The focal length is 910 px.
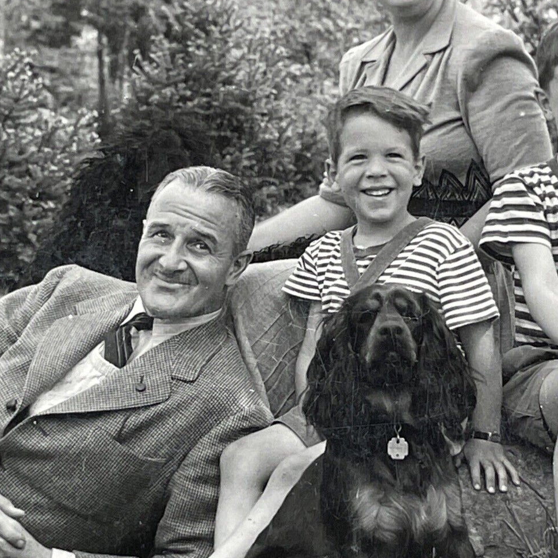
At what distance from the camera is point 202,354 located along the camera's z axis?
2.64 meters

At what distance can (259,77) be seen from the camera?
11.3ft

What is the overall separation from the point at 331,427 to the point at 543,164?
109cm

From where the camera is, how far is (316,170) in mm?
3441

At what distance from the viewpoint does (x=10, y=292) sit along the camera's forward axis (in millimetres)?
3254

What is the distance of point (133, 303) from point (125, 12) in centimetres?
115

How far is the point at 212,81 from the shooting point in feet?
11.5

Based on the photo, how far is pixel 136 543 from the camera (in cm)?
266

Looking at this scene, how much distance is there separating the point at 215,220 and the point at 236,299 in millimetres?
284

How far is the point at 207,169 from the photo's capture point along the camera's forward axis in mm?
2699

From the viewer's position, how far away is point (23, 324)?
2.88 m

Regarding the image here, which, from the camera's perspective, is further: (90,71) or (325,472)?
(90,71)

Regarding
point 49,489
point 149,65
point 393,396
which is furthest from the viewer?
point 149,65

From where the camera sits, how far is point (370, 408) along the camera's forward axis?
221 centimetres

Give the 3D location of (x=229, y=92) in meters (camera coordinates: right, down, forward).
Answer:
(-0.19, -0.71, 3.46)

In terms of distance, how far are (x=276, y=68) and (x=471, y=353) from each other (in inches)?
59.8

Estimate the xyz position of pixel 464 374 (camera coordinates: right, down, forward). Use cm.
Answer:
(47, 24, 229)

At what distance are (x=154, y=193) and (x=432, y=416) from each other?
1215 mm

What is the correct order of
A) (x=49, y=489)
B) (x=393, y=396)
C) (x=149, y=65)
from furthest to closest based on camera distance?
(x=149, y=65), (x=49, y=489), (x=393, y=396)

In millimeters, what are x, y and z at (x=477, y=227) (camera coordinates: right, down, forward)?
(619, -160, 2812)

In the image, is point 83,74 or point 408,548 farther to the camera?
point 83,74

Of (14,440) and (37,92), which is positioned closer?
(14,440)

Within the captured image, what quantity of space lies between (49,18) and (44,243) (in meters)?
0.83
